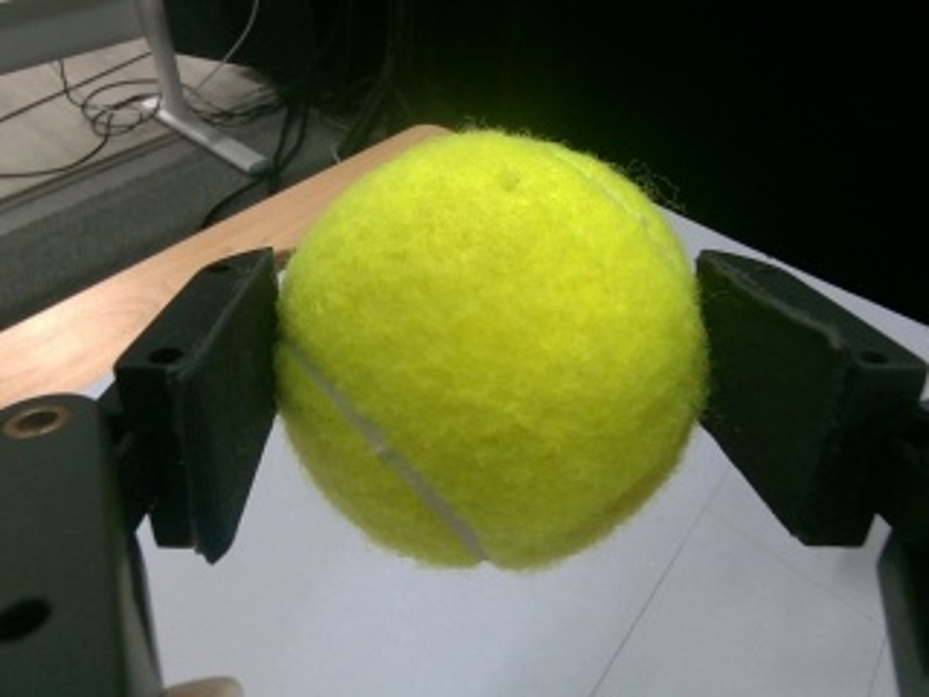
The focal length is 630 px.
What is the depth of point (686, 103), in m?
1.092
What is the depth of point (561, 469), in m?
0.070
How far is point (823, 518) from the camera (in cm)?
8.1
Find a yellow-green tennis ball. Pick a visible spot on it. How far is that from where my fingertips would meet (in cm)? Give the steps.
Where the fingertips would meet: pixel (471, 320), depth ≈ 10.8 cm
Yellow-green tennis ball: pixel (492, 367), depth ≈ 6.5 cm
Forward = object depth - fingertip depth = 6.5 - 10.8 = -4.3 cm
Right of the fingertips ≈ 0.0 cm
Down from the fingertips ≈ 0.7 cm
Distance = √(forward² + right² + down²) = √((-4.3)² + 0.0² + 0.7²) = 4.4 cm
